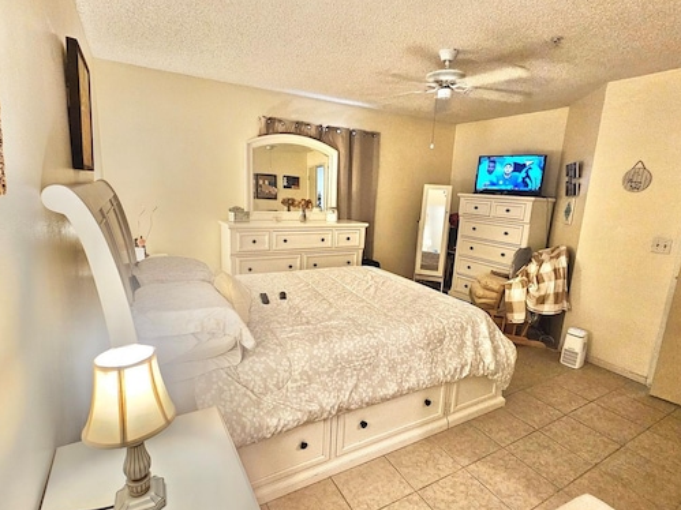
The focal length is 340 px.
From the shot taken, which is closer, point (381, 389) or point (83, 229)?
point (83, 229)

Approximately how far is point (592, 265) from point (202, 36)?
11.7ft

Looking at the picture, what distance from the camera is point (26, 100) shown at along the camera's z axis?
3.12 feet

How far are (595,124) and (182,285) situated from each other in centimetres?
349

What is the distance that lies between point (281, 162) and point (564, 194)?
9.64 ft

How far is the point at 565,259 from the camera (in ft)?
10.3

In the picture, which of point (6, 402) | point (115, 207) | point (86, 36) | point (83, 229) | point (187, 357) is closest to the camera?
point (6, 402)

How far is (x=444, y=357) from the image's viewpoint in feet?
6.44

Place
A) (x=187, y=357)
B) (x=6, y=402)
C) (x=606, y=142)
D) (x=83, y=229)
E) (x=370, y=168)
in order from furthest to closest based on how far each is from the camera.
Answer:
(x=370, y=168)
(x=606, y=142)
(x=187, y=357)
(x=83, y=229)
(x=6, y=402)

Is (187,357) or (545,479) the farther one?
(545,479)

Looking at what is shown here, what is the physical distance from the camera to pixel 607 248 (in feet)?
9.44

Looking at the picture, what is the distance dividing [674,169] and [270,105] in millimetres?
3488

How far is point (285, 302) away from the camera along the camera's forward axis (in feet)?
7.24

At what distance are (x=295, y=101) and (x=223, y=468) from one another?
350 cm

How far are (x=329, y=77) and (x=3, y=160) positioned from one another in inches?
106

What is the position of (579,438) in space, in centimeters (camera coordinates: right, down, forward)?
(150, 115, 212)

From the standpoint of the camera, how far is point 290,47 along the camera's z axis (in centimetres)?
239

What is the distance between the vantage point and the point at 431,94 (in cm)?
336

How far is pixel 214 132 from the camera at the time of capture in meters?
3.36

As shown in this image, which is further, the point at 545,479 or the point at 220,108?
the point at 220,108

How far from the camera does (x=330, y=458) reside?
1803 millimetres

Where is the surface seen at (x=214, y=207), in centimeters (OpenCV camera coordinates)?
(-127, -48, 351)

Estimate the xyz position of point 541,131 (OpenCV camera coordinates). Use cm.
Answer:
(225, -138, 379)
